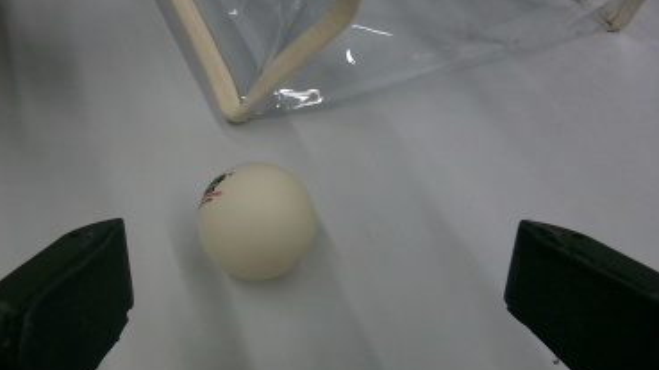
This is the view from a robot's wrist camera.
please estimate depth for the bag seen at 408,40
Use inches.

8.4 inches.

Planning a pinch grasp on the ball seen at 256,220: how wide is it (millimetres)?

37 millimetres.

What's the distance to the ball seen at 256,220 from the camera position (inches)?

4.5 inches.

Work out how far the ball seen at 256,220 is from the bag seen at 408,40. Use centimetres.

15.8 centimetres.

